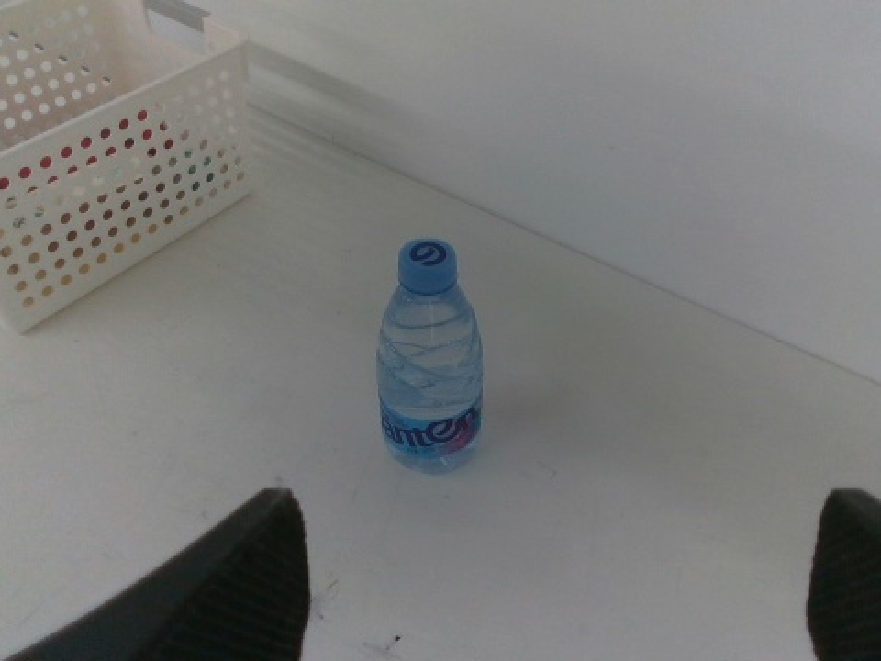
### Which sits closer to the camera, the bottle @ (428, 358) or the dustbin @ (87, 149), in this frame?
the bottle

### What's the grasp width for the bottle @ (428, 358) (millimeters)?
62 mm

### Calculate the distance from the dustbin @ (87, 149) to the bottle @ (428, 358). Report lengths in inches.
11.5 in

